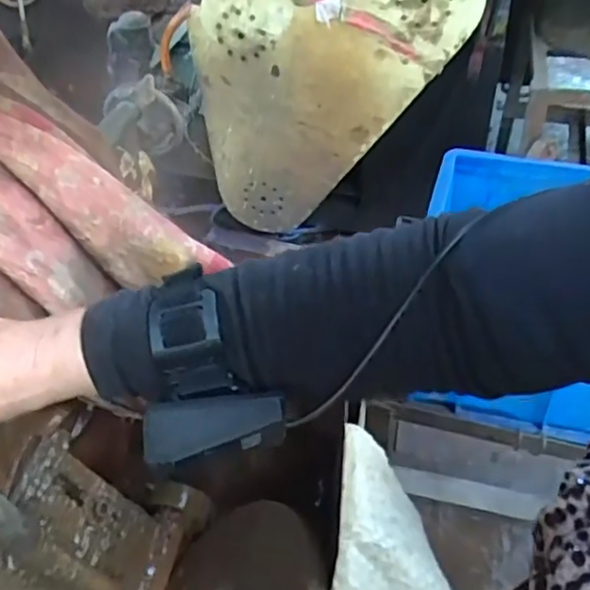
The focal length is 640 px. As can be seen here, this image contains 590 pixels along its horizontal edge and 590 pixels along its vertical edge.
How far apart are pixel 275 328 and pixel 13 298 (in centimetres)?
24.8

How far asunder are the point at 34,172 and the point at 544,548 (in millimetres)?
434

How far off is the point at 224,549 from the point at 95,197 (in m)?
0.327

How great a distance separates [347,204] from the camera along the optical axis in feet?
6.063

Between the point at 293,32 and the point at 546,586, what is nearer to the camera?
the point at 546,586

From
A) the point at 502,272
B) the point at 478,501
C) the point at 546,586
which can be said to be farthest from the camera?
the point at 478,501

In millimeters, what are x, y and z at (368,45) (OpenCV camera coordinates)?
(148, -498, 1240)

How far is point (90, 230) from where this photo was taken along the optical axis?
0.526m

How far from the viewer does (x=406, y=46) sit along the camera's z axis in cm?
121.8

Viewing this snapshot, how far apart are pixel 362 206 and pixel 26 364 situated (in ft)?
5.343

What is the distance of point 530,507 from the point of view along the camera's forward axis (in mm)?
1143

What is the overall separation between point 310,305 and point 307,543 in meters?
0.266

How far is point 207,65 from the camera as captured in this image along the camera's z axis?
1.384m

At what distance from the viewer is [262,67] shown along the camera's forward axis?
52.32 inches

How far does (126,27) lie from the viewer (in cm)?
183.2

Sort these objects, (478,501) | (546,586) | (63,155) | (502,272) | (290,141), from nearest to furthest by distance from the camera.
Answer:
(546,586)
(502,272)
(63,155)
(478,501)
(290,141)

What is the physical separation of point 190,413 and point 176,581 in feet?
1.137

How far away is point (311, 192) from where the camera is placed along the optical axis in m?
1.577

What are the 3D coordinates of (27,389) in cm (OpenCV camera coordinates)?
(-13.2, 4.7, 31.7)

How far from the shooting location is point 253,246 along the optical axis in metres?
1.848

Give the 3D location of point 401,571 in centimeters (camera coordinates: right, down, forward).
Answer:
(9.2, 23.8, 56.5)

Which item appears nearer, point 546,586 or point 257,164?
point 546,586

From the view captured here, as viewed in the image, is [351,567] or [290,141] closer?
[351,567]
